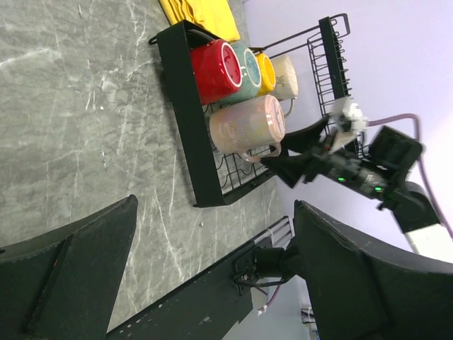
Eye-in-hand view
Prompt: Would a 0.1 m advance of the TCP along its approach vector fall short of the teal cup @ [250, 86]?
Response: Yes

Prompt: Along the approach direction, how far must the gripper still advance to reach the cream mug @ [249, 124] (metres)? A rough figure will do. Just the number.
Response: 0.27

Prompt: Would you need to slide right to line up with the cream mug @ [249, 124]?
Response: Yes

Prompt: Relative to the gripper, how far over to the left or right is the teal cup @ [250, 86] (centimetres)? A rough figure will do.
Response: 5 right

